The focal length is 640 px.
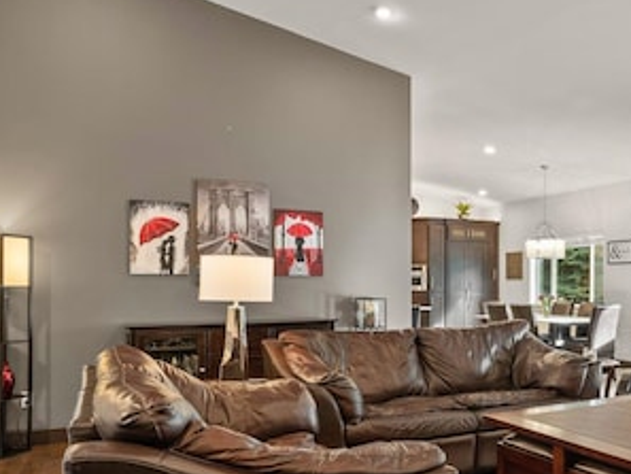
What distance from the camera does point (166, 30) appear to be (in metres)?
5.86

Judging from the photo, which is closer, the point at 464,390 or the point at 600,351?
the point at 464,390

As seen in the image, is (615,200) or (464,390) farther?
(615,200)

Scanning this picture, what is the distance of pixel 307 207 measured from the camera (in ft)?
20.3

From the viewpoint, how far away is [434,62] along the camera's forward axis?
6031mm

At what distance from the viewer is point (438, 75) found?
6.31m

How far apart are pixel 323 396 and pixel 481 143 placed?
5.59 metres

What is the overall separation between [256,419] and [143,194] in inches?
122

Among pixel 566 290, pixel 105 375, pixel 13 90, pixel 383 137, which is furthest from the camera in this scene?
pixel 566 290

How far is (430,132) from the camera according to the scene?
8142mm

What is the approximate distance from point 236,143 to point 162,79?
763 millimetres

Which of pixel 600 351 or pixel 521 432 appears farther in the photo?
pixel 600 351

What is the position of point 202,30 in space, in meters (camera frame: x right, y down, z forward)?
(-0.90, -1.74, 5.96)

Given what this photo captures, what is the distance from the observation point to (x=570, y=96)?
604 cm

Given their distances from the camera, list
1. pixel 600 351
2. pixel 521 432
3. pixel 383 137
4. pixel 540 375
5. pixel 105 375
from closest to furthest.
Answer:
1. pixel 105 375
2. pixel 521 432
3. pixel 540 375
4. pixel 383 137
5. pixel 600 351

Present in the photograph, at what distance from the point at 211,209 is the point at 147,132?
784 millimetres

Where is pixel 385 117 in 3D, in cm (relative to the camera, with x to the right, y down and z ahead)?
(74, -118, 653)

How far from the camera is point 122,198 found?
5641 mm

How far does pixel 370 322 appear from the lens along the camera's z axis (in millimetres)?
6119

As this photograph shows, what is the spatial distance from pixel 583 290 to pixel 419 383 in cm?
650

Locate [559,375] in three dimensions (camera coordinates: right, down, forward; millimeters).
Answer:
(1662, 941, 4083)

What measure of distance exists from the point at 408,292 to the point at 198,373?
2.27 meters

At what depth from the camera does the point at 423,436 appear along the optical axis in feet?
11.7
